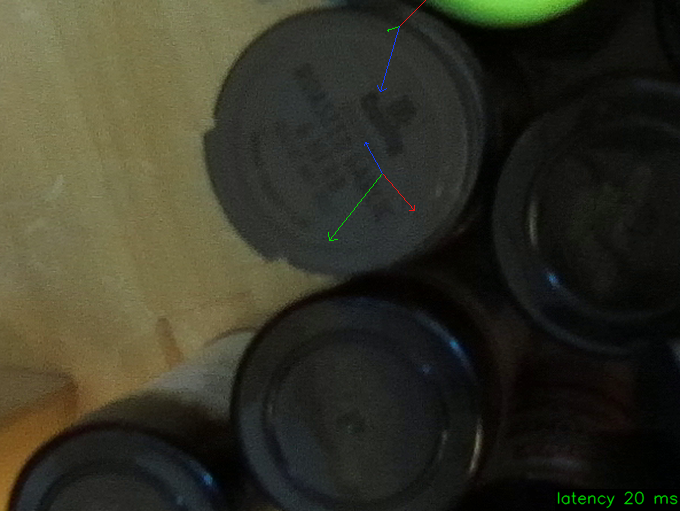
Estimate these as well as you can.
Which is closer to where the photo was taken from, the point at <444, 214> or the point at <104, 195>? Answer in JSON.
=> {"estimate": "point at <444, 214>"}
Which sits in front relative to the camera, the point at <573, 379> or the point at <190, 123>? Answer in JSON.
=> {"estimate": "point at <573, 379>"}
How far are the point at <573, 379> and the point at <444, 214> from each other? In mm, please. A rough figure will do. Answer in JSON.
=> {"estimate_mm": 42}
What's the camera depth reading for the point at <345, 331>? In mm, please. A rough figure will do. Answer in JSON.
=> {"estimate_mm": 195}
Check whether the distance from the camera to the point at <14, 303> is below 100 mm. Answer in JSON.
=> {"estimate": false}
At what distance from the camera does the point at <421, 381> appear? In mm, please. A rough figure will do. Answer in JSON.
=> {"estimate_mm": 192}
